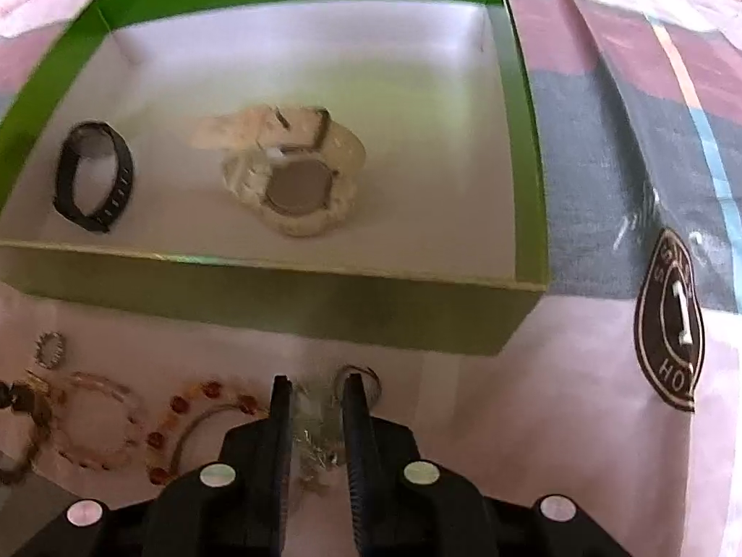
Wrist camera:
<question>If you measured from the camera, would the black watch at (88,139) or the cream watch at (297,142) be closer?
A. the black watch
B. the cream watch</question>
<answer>B. the cream watch</answer>
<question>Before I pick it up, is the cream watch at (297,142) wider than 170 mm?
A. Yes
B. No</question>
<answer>B. No</answer>
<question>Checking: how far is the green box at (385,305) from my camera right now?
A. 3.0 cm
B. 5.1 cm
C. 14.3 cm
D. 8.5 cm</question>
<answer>C. 14.3 cm</answer>
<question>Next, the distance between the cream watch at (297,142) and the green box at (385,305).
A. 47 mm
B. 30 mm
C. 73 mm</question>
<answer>C. 73 mm</answer>
